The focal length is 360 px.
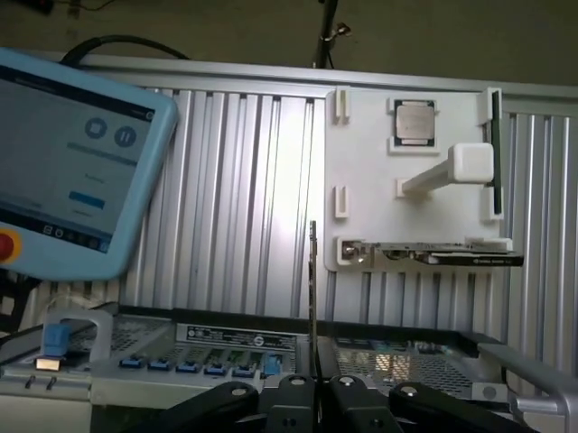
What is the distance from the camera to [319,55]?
2.169ft

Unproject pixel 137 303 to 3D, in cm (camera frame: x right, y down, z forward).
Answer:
(-17.2, 9.5, 40.4)

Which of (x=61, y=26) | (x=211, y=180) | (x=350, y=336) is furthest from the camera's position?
(x=61, y=26)

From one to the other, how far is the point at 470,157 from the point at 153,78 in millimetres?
359

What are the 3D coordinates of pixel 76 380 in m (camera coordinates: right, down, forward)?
(-0.143, 0.108, 0.237)

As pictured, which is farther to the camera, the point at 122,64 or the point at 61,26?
the point at 61,26

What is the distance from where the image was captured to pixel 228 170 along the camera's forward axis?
41.4 centimetres

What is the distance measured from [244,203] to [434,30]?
1319mm

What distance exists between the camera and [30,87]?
0.39 meters

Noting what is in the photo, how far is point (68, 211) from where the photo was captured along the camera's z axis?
38.1 centimetres

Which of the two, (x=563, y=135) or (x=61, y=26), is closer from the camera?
(x=563, y=135)

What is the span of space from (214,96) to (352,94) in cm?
16.2

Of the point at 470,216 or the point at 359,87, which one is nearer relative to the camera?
the point at 470,216

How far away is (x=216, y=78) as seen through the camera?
42.9 cm

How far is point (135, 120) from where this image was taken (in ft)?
1.27

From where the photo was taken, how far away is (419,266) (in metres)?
0.41

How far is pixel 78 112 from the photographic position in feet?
1.28

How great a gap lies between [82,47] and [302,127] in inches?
10.94

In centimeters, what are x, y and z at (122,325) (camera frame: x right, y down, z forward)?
(-17.2, 10.8, 36.5)

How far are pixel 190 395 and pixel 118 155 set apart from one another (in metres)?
0.27

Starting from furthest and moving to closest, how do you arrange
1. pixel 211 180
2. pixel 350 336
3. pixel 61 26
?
pixel 61 26, pixel 211 180, pixel 350 336

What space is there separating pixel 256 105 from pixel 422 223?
0.23 metres

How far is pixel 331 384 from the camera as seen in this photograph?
10.9 centimetres
